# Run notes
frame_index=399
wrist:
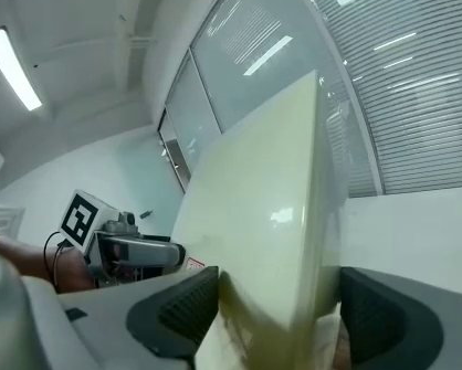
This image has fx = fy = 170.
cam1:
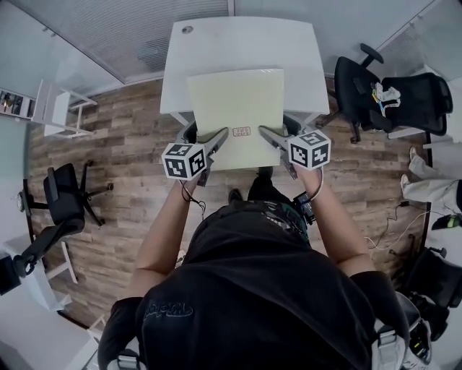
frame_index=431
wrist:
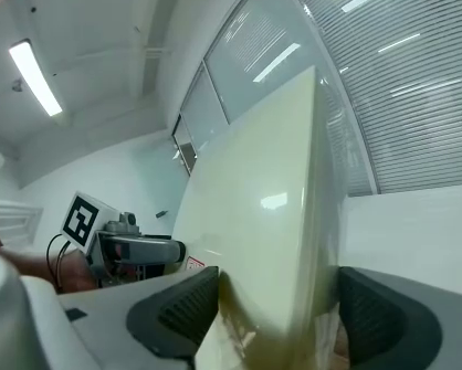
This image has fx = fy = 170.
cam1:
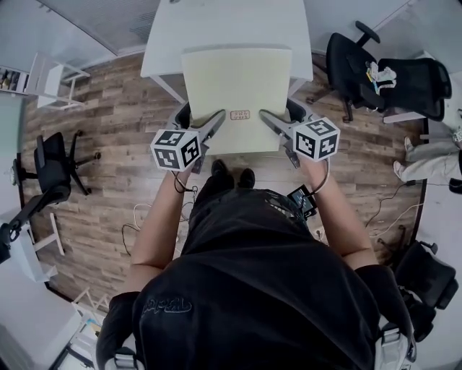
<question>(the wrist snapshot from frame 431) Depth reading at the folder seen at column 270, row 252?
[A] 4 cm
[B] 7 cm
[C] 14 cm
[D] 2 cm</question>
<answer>B</answer>
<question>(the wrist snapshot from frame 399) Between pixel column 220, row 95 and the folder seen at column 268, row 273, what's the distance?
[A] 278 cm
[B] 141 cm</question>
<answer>B</answer>
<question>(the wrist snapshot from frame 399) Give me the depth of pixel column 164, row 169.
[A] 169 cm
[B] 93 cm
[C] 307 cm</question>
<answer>C</answer>
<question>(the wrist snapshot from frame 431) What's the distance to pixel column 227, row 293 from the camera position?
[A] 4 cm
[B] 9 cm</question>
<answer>B</answer>
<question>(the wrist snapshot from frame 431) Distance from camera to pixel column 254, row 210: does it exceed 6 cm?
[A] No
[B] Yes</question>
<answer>B</answer>
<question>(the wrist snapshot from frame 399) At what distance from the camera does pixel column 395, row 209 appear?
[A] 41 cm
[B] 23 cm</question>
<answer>A</answer>
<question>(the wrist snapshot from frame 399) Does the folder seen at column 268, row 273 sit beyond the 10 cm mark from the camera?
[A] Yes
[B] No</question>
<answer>B</answer>
